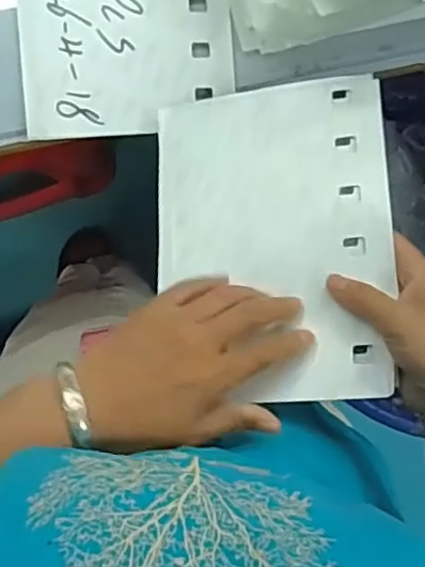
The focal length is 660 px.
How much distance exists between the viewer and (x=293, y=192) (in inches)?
18.41

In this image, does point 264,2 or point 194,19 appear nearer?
point 264,2

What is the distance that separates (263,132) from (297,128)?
26mm

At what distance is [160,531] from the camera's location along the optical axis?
285 mm

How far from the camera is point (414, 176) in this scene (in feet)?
3.93

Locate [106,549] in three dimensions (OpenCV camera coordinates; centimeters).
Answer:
(-4.2, 10.7, 27.2)

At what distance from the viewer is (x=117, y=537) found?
10.93 inches

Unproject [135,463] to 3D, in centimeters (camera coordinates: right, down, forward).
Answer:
(-3.7, 8.7, 32.4)

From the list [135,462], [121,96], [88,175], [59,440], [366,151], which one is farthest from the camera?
[88,175]

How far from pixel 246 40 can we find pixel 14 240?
815 millimetres

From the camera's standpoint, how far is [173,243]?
0.49 meters

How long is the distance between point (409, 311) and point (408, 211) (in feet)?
2.73

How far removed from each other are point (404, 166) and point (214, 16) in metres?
0.74

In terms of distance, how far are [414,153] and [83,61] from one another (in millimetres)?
806

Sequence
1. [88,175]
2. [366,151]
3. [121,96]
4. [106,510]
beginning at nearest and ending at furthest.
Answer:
[106,510] → [366,151] → [121,96] → [88,175]

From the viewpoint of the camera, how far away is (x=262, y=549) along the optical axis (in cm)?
28.6

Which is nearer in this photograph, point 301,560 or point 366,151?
point 301,560

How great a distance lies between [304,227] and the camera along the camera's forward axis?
0.46 meters

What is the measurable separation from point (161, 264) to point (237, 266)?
0.06m

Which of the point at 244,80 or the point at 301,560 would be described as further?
the point at 244,80

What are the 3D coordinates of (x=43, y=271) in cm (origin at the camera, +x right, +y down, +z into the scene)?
(-32.3, -2.3, 127.6)

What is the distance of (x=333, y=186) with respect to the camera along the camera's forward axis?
0.46 meters

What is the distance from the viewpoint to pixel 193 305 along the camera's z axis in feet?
1.38
